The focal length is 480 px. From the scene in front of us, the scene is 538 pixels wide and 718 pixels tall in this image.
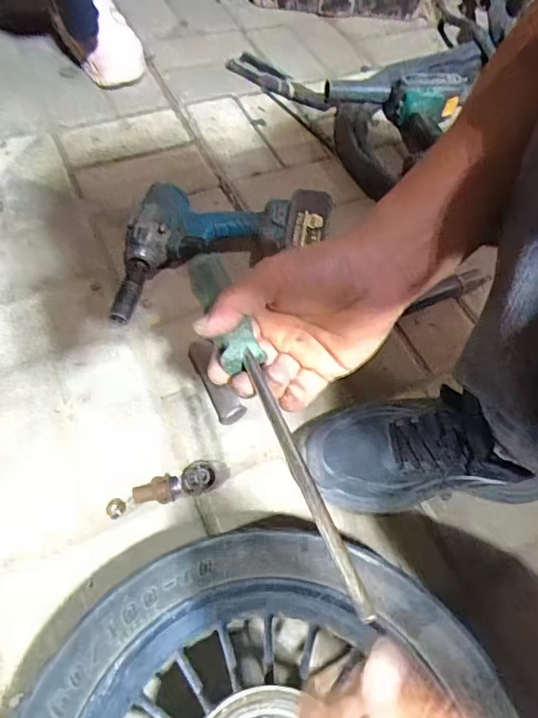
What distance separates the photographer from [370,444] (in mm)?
455

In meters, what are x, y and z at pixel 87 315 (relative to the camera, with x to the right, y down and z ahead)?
(-0.216, -0.052, 0.571)

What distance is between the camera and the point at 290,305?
28.2 cm

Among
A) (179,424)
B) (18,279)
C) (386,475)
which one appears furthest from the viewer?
(18,279)

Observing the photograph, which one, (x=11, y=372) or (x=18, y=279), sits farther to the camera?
(x=18, y=279)

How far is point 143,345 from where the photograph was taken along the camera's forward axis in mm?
554

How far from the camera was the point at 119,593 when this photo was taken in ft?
1.197

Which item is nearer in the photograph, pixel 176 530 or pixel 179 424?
pixel 176 530

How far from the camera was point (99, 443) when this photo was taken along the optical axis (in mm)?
494

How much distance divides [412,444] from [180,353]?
0.271m

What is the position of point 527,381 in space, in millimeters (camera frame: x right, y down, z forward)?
(170, 15, 315)

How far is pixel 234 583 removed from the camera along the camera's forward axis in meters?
0.381

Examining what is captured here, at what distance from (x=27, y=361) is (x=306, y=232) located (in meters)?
0.347

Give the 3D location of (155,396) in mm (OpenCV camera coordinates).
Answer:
(-125, 41, 526)

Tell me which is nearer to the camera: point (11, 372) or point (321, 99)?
point (11, 372)

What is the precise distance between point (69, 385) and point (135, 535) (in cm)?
18.0

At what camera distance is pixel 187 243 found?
0.587 metres

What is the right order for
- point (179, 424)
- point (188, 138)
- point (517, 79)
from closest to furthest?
point (517, 79), point (179, 424), point (188, 138)

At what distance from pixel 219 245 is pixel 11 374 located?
281 millimetres

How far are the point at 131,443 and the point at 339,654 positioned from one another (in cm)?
27.6

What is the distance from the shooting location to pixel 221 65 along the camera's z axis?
825mm

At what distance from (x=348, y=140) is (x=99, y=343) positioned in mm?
515

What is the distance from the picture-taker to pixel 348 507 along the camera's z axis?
0.461 m
